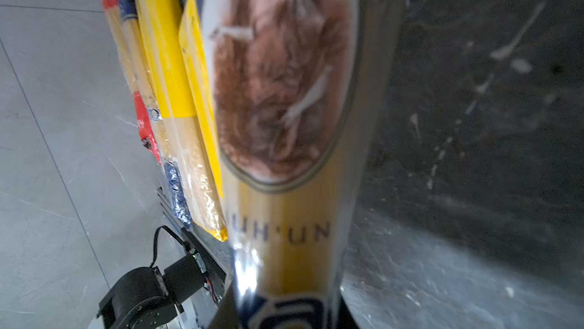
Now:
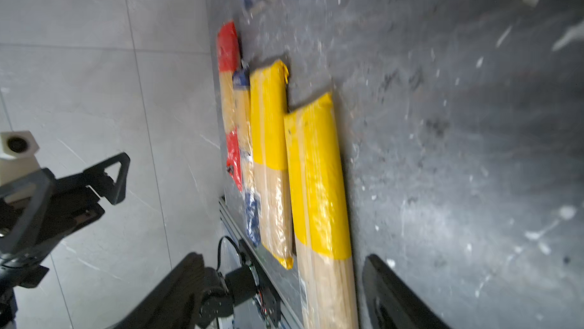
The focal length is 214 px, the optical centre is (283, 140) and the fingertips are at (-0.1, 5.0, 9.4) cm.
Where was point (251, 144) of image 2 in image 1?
[155, 95]
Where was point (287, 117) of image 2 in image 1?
[179, 31]
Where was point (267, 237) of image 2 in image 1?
[194, 211]
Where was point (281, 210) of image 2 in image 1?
[201, 169]
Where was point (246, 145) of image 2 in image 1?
[151, 99]
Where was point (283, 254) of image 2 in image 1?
[215, 224]
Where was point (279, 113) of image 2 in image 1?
[172, 33]
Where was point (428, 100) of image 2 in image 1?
out of view
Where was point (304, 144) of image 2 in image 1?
[197, 54]
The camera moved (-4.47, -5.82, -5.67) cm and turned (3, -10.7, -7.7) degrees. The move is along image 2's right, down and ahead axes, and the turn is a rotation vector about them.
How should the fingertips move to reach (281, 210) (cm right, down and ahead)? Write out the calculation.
Same point in image 1: (201, 169)
Lens distortion: small
Corrected for the turn = (201, 169) rotated by (-3, 10.7, 7.7) degrees = (240, 170)
Shift in x = 240 - 281 = -41 px
Pixels from centre = 240 - 283 = -43 px
Depth = (focal length × move right - pixels from centre × move ahead) / shift = (214 × (-4.47) - (-43) × (-5.67)) / (-41) = (-956.58 - 243.81) / (-41) = -1200.39 / (-41) = 29.3 cm
Right of the camera ≈ -0.2 cm
Down from the camera ≈ 9.0 cm
Offset = (right, down, depth) - fingertips = (-0.2, 9.0, 29.3) - (-0.1, 5.0, 9.4) = (-0.1, 4.0, 19.9) cm
Between the fingers? no
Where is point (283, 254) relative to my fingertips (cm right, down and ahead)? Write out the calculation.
Same point in image 1: (215, 224)
Lens distortion: small
Corrected for the turn = (215, 224) rotated by (-3, 10.7, 7.7) degrees = (245, 226)
Shift in x = 245 - 283 = -38 px
Pixels from centre = 245 - 283 = -38 px
Depth = (focal length × move right - pixels from centre × move ahead) / shift = (214 × (-4.47) - (-38) × (-5.67)) / (-38) = (-956.58 - 215.46) / (-38) = -1172.04 / (-38) = 30.8 cm
Right of the camera ≈ 0.1 cm
Down from the camera ≈ 15.3 cm
Offset = (right, down, depth) - fingertips = (0.1, 15.3, 30.8) - (-0.1, 5.0, 9.4) = (0.2, 10.3, 21.4) cm
Between the fingers? no
